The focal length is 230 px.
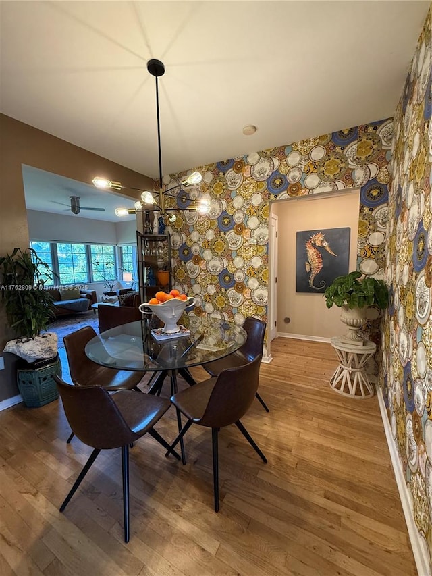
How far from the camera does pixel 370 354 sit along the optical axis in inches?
90.4

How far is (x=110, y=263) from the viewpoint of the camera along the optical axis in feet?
27.0

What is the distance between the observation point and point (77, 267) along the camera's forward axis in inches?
287

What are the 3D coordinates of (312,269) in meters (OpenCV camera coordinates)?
(1.66, -0.33, 4.04)

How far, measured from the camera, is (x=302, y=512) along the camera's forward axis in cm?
129

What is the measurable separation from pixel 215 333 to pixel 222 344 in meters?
0.31

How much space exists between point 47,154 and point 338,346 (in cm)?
368

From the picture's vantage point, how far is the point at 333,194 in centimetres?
273

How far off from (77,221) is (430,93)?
8.03 metres

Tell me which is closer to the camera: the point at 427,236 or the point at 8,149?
the point at 427,236

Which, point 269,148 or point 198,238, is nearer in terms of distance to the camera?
point 269,148

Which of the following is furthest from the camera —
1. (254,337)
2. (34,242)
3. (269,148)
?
(34,242)

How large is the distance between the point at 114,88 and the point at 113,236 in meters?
6.93

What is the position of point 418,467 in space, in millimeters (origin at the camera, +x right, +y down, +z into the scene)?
(984, 871, 1133)

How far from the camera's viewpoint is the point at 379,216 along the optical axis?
7.98 feet

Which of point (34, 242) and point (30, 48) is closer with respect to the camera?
point (30, 48)

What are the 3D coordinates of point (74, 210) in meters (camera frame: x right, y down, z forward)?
(-3.06, -1.68, 5.05)

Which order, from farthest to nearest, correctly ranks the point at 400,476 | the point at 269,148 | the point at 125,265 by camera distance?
1. the point at 125,265
2. the point at 269,148
3. the point at 400,476

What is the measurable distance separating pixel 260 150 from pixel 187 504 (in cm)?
349

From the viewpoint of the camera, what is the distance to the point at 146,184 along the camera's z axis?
12.6 feet

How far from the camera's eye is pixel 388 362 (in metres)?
2.00

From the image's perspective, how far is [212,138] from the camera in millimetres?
2662

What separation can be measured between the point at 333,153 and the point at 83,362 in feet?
10.7
